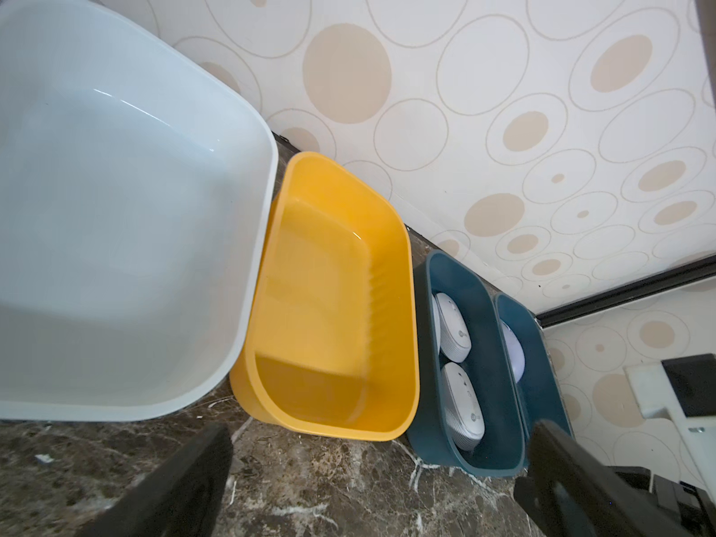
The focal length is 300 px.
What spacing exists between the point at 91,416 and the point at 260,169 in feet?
0.656

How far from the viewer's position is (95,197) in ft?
0.753

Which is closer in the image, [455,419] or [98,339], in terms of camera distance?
[98,339]

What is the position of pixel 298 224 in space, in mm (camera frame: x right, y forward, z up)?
(-64, 337, 45)

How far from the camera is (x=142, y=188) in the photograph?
25.3cm

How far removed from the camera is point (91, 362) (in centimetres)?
19.4

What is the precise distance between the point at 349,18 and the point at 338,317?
11.52 inches

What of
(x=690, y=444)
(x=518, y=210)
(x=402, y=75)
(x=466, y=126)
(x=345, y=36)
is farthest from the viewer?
(x=518, y=210)

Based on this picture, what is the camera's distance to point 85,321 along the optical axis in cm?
20.0

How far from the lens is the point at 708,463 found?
0.153 meters

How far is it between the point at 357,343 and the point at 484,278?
46.7cm

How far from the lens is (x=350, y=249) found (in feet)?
1.240

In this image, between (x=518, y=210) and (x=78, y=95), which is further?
(x=518, y=210)

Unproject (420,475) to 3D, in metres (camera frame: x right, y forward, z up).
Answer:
(0.067, 0.317, -0.207)

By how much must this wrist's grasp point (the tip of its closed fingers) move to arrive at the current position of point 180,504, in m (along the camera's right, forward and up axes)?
(-0.049, -0.019, -0.003)

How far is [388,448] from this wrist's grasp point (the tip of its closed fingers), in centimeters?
24.4

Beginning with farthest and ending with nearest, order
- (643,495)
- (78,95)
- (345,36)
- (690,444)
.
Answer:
1. (345,36)
2. (78,95)
3. (643,495)
4. (690,444)

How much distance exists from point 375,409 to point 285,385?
0.283 ft

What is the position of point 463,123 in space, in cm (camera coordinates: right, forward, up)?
(14.3, 39.7, 18.3)

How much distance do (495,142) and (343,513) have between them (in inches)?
17.54

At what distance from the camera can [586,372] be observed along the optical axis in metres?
0.695

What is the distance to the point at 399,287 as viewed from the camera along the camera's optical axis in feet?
1.096

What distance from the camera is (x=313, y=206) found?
1.170ft

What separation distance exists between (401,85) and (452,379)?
0.351 meters

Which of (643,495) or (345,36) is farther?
(345,36)

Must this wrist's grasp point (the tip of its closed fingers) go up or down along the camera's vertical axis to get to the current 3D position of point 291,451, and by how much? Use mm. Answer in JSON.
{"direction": "down", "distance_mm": 87}

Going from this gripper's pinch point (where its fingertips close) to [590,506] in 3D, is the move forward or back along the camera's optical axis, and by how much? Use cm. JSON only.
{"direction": "back", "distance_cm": 3.0}
